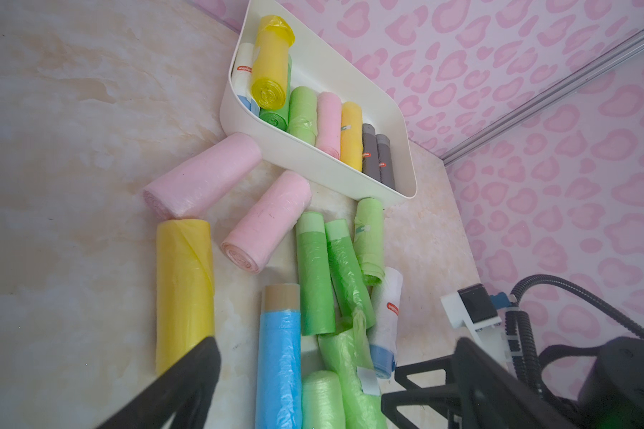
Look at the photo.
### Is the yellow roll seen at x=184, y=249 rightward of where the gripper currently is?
No

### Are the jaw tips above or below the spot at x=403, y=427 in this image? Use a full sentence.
In the image, the jaw tips are above the spot at x=403, y=427.

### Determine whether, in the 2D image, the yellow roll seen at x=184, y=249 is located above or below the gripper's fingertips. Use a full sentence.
In the 2D image, the yellow roll seen at x=184, y=249 is above the gripper's fingertips.

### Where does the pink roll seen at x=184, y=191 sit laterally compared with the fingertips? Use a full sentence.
The left/right displacement of the pink roll seen at x=184, y=191 relative to the tool tip is 14.6cm to the left.

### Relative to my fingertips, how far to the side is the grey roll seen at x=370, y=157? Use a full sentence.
The side-to-side move that centers the gripper on the grey roll seen at x=370, y=157 is 6.8cm to the right.

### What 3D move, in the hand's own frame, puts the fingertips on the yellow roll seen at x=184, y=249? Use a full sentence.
The gripper should go 13.5cm to the left, 3.5cm down and 11.6cm forward.

